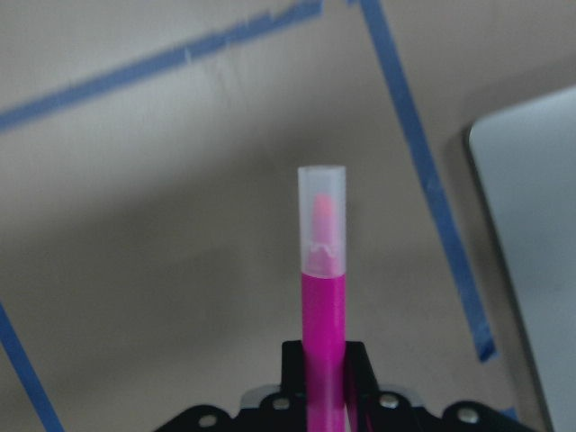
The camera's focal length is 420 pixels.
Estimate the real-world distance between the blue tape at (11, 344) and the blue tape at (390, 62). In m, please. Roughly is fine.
0.25
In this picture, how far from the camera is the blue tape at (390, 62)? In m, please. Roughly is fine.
0.20
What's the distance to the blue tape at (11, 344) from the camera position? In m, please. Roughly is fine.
0.23
